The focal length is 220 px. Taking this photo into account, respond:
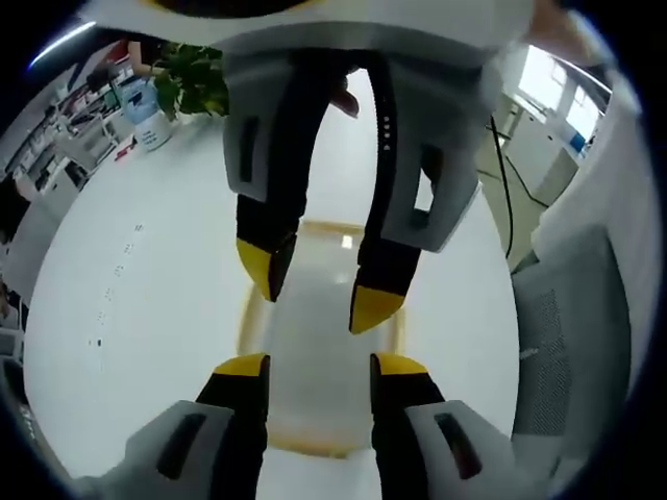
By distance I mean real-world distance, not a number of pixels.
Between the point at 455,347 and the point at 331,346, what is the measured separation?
13.8 centimetres

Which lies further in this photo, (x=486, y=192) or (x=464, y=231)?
(x=486, y=192)

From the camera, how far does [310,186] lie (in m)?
0.315

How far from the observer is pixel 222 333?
0.668 feet

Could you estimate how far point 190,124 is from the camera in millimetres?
474

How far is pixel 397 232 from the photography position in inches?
2.87

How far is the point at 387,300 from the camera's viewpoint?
3.62 inches

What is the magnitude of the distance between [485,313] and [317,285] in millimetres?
211

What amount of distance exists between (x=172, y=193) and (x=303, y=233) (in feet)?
0.890

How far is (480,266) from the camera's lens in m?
0.251

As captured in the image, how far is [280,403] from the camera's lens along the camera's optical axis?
17.1 cm

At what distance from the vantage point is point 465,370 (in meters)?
0.183

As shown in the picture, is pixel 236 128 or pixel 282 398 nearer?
pixel 236 128

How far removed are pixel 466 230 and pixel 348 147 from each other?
0.820 ft

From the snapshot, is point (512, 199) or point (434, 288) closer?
point (434, 288)

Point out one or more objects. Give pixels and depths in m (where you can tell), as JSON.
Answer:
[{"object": "white desk", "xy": [156, 313], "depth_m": 0.207}, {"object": "clear plastic food container", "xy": [318, 345]}, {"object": "potted plant", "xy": [193, 77]}]

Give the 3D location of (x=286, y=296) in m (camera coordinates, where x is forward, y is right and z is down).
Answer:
(0.229, -0.046, 0.046)

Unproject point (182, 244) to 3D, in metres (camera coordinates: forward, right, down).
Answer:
(0.260, -0.205, -0.012)
